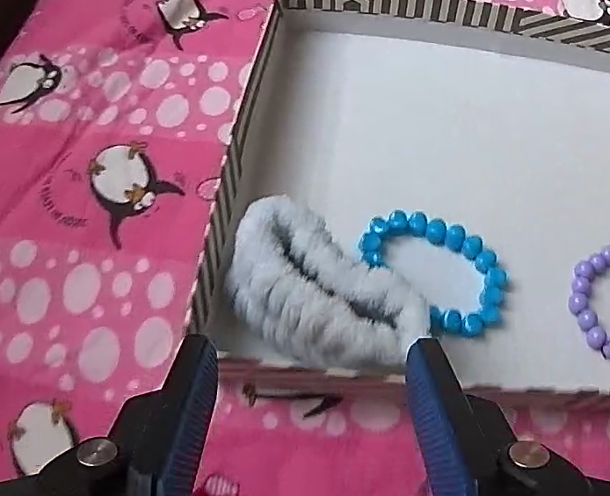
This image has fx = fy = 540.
### Let me know the depth of point [140, 368]. Round it.
22 centimetres.

### what is distance between point [140, 368] and point [604, 381]
Round it.
20 centimetres.

### Guess how far point [604, 381] is from the lens. Round it.
21 centimetres.

### When you look at this photo, can you tell me which of the two, point [601, 62] or point [362, 412], is positioned farther away from the camera that took it?
Point [601, 62].

### Estimate the true distance between point [182, 40] and point [362, 412]. Round it.
24 centimetres.

### How far back from the lens is point [243, 57]? Round it.
31 centimetres.

### Checking: how far is point [182, 40] from my camera right now? Round it.
32 centimetres.

### how about point [60, 106], is it farther than 60 centimetres from the camera
Write 1 for yes and 0 for no.
0

